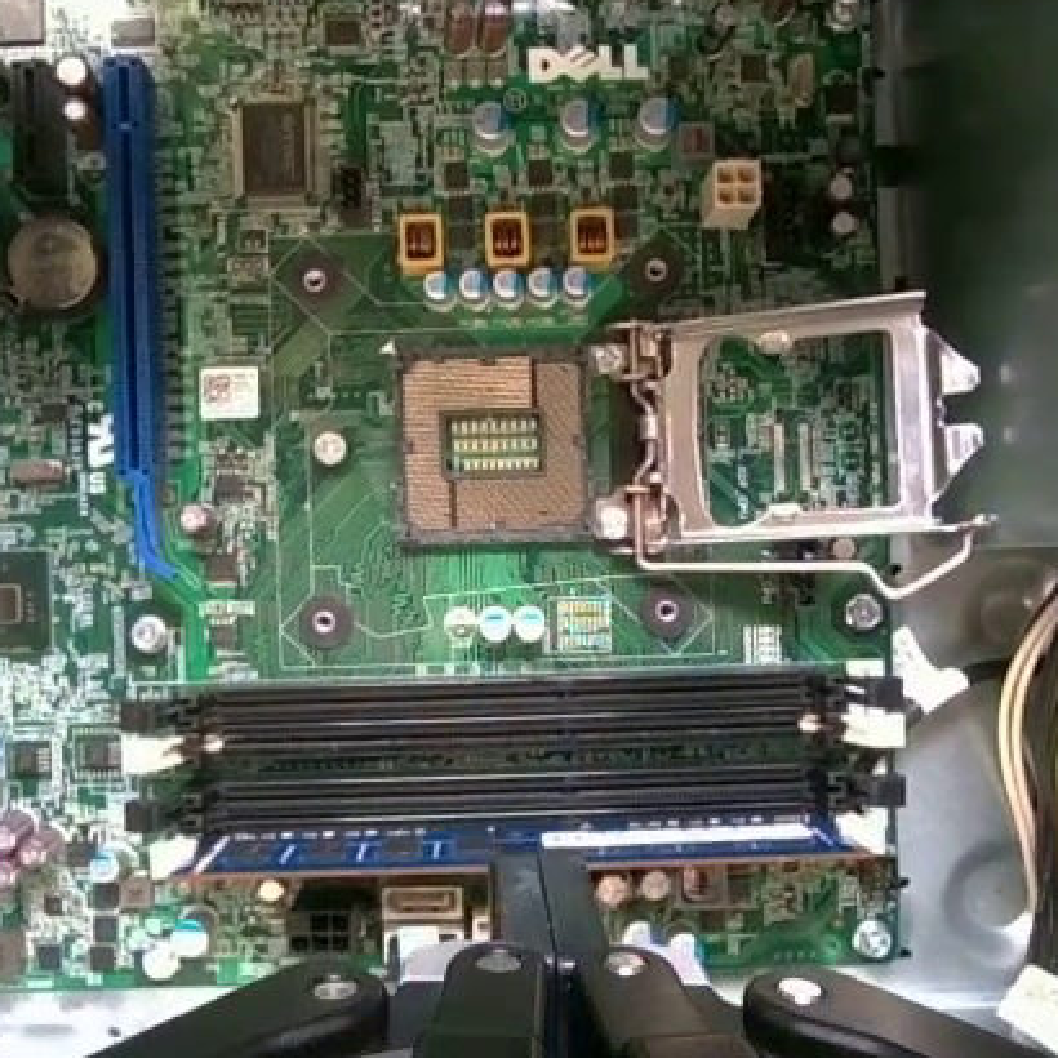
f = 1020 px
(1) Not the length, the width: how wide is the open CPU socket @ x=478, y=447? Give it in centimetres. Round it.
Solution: approximately 4 cm
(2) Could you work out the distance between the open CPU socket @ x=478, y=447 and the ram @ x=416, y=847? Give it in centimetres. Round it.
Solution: approximately 9 cm
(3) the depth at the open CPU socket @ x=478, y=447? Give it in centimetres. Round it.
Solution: approximately 22 cm
